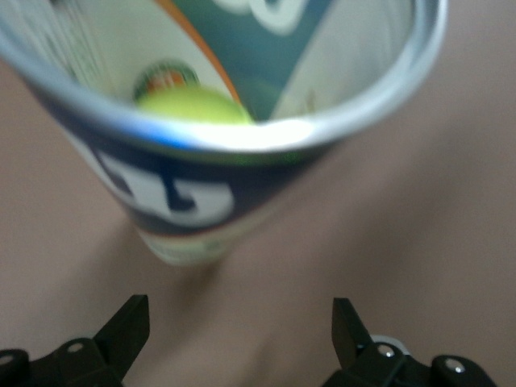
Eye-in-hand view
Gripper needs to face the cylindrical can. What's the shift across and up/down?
36 millimetres right, then 121 millimetres up
